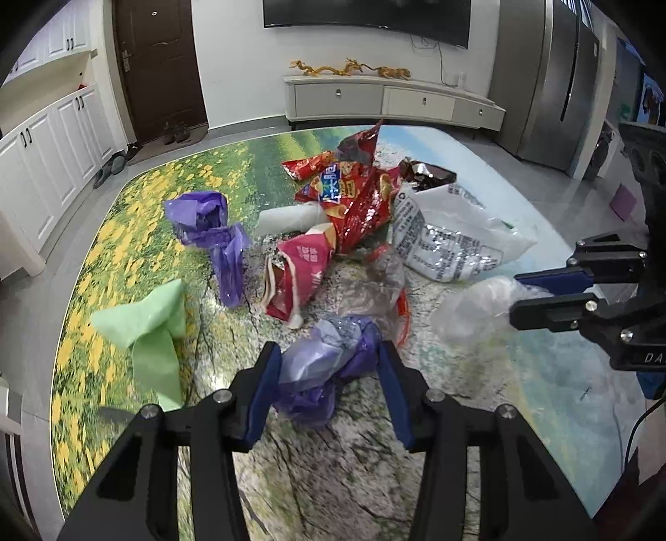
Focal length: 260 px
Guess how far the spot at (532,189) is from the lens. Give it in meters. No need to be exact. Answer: 1.26 m.
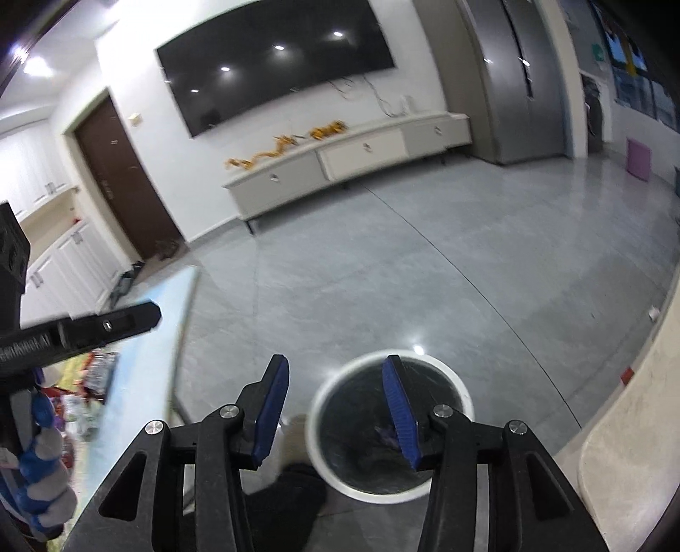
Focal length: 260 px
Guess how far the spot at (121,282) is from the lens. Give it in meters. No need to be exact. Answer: 2.06 m.
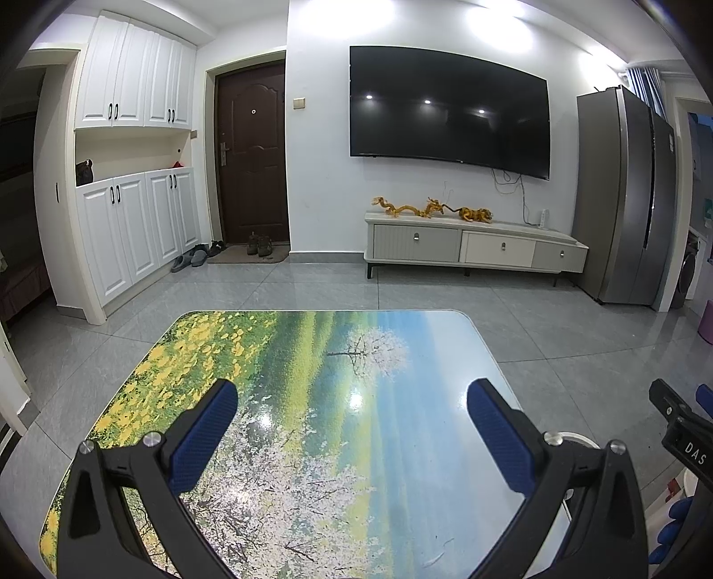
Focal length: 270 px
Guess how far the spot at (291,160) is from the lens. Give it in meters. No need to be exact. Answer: 1.80 m.
